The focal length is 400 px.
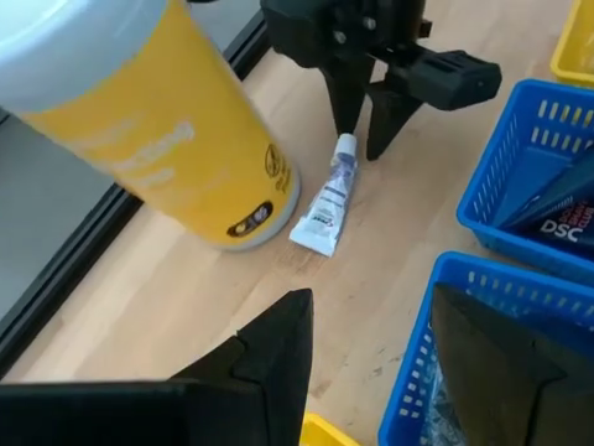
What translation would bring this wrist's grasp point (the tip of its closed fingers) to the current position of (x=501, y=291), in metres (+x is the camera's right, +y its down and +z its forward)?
(0.098, 0.019, 0.113)

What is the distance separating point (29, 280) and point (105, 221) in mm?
1678

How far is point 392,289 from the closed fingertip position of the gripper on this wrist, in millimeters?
184

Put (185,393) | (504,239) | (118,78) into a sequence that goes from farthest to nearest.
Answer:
(504,239) → (118,78) → (185,393)

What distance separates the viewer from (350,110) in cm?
32.9

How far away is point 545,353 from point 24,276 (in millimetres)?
2107

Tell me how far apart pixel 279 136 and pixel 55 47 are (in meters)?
0.222

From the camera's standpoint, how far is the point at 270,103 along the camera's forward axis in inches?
15.95

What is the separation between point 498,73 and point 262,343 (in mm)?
228

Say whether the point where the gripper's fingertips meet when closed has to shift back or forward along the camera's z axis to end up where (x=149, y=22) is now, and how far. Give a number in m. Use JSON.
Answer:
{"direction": "forward", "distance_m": 0.083}

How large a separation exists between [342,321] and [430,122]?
180 mm

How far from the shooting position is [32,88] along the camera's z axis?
191mm

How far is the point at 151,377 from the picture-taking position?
32.4 centimetres

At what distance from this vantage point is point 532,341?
0.068m

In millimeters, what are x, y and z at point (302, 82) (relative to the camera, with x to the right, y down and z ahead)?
(6, -140, 401)

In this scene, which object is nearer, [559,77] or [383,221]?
[559,77]

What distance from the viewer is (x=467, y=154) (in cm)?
30.5

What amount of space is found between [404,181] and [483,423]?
10.13 inches

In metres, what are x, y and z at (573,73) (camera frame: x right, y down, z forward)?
(0.176, -0.095, 0.240)

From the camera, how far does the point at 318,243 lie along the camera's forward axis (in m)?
0.311

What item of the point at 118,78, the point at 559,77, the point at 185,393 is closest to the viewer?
the point at 185,393

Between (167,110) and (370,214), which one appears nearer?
(167,110)

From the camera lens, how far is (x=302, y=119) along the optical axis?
14.97 inches

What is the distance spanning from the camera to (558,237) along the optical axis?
243mm

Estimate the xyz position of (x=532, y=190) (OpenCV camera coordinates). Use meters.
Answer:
(0.169, -0.024, 0.272)

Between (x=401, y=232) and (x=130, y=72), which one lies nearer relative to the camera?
(x=130, y=72)

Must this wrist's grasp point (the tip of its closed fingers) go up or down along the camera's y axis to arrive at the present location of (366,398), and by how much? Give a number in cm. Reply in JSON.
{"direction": "down", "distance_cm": 9.5}
